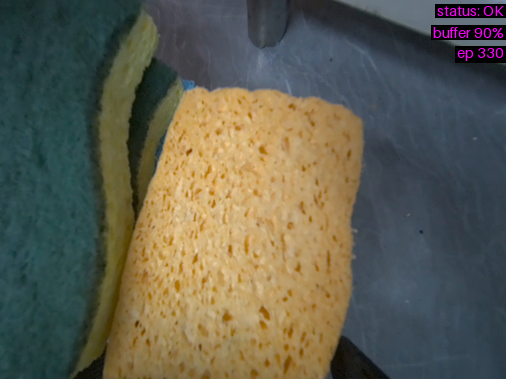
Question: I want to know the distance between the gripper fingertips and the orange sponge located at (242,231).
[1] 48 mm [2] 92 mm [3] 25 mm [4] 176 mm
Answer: 1

